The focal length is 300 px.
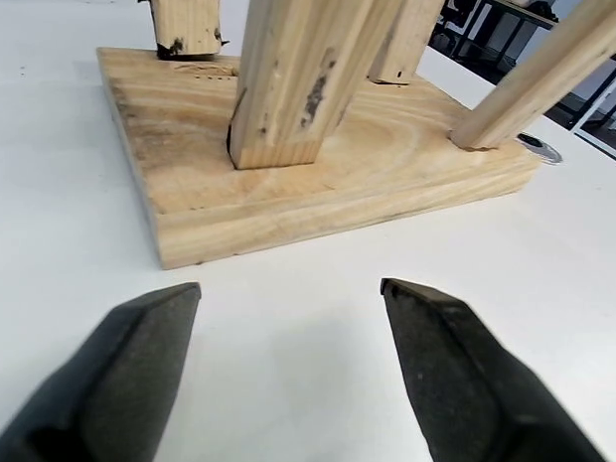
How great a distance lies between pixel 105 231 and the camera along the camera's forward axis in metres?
0.13

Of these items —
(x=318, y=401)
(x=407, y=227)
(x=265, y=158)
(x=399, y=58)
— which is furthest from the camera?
(x=399, y=58)

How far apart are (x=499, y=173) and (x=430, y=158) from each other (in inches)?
2.39

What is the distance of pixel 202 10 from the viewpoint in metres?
0.20

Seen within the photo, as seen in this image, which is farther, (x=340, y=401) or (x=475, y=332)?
(x=340, y=401)

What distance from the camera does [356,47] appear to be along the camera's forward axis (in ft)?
0.39

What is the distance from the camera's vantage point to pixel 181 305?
8.5 cm

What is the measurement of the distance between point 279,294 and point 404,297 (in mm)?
60

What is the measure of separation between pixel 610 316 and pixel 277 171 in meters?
0.21

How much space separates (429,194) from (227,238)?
0.414 ft

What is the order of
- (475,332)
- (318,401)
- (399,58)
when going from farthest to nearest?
(399,58) > (318,401) > (475,332)

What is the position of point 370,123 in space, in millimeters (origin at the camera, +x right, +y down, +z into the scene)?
(41, -71, 208)

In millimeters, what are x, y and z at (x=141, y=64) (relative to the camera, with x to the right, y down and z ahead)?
(-102, -102, 191)

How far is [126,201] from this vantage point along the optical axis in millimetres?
143

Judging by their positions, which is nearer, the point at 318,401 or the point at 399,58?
the point at 318,401

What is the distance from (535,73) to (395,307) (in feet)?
0.58

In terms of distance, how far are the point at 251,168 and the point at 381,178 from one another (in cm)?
6.8

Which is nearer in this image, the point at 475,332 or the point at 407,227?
the point at 475,332

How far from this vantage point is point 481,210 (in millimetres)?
221

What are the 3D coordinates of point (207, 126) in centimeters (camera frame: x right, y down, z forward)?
(-5.1, -5.2, 15.5)

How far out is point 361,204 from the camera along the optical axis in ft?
0.52

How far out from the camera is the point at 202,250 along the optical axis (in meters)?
0.13

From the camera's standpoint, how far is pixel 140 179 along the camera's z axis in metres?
0.12
